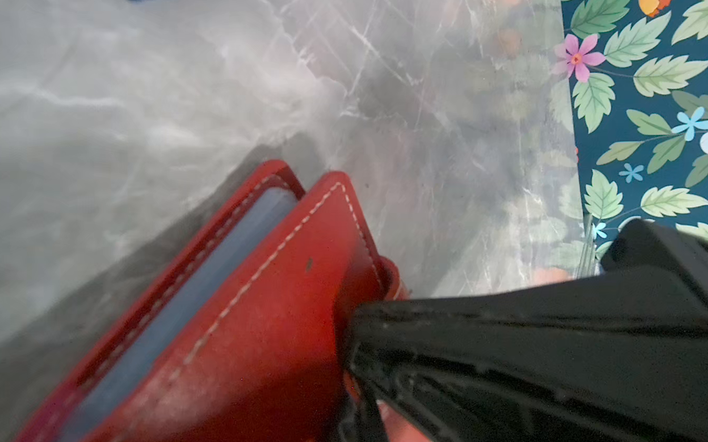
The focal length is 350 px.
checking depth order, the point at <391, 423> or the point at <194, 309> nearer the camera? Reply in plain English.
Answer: The point at <194, 309> is closer to the camera.
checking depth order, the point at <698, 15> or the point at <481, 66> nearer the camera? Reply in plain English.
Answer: The point at <481, 66> is closer to the camera.
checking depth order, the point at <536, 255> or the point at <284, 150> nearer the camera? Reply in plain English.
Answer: The point at <284, 150> is closer to the camera.
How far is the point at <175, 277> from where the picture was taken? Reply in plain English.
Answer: It's 2.6 inches away.
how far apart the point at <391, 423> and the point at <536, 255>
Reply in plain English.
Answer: ~9.3 inches
